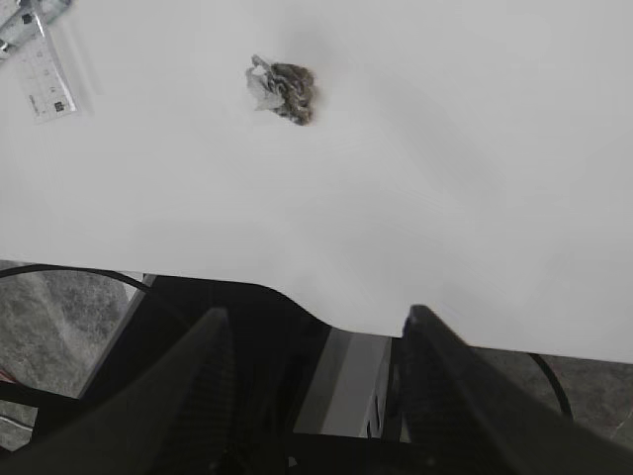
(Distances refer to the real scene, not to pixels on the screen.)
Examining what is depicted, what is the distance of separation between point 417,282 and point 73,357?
1351mm

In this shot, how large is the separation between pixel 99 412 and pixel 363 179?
8.31 inches

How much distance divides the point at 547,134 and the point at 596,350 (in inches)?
4.80

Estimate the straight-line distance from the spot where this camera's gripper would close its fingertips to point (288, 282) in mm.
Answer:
174

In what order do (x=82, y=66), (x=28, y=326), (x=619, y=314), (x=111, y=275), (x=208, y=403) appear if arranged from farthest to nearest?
1. (x=28, y=326)
2. (x=111, y=275)
3. (x=82, y=66)
4. (x=619, y=314)
5. (x=208, y=403)

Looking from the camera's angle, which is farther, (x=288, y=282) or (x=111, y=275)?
(x=111, y=275)

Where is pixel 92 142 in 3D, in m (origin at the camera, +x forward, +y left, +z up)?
(0.300, 0.139, 0.047)

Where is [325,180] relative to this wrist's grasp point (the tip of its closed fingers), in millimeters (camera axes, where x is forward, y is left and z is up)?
(155, -5, 47)

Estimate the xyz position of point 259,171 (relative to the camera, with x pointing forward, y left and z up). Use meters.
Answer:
(0.283, 0.034, 0.027)

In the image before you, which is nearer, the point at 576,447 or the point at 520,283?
the point at 576,447

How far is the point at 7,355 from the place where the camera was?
1403mm

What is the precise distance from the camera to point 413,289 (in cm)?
27.9

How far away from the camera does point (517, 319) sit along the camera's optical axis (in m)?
0.271

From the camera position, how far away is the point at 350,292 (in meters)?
0.287

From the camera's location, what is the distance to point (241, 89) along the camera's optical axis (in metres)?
0.274

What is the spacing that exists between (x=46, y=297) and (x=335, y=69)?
1.312 metres

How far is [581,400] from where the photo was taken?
1018mm

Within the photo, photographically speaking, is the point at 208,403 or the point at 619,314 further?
the point at 619,314

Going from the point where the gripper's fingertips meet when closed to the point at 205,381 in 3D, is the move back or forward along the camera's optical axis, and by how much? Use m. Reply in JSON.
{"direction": "back", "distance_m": 0.027}

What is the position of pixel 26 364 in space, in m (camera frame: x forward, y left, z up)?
(1.399, 0.836, -0.417)

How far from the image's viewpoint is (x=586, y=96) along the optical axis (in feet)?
0.791

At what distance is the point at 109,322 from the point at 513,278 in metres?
1.245

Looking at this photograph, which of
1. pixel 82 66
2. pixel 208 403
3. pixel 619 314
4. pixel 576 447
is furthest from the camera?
pixel 82 66

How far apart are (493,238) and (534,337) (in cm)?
6.1

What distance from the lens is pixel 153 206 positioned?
0.987 ft

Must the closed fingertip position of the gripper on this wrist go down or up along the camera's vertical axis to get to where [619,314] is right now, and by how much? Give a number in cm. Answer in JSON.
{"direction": "down", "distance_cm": 2.5}

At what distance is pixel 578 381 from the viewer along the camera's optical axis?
3.306ft
